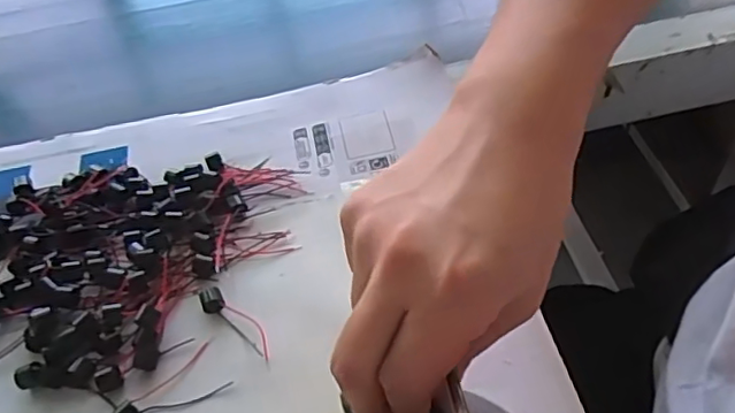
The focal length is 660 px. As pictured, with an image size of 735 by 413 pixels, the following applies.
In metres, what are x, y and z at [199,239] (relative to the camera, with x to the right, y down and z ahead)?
(-0.095, 0.019, 0.378)

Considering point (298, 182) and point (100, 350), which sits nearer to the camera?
point (100, 350)

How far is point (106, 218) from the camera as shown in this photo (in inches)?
15.53

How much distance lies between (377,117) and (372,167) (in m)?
0.041

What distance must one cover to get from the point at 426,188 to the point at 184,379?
0.167 meters

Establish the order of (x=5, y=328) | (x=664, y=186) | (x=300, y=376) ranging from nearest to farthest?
(x=300, y=376) → (x=5, y=328) → (x=664, y=186)

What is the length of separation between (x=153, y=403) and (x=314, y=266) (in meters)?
0.106

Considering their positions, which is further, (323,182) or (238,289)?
(323,182)

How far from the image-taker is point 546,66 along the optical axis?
0.276 m

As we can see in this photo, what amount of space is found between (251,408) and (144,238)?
0.120 metres

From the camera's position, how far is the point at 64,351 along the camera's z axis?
339mm

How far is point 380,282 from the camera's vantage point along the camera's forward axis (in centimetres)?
23.8

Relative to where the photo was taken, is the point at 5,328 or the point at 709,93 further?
the point at 709,93

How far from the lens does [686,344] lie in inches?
16.43

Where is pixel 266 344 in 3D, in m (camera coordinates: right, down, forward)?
(-0.051, 0.070, 0.338)

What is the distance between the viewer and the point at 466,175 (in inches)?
9.77

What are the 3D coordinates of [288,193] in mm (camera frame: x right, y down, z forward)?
(-48, -8, 406)

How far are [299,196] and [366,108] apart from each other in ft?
0.267

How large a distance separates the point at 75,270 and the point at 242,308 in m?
0.101

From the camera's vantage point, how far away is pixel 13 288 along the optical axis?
37.0 cm

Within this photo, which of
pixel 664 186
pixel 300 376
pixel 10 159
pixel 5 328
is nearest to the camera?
pixel 300 376

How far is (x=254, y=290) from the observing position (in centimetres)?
36.3

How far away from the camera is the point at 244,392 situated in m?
0.324
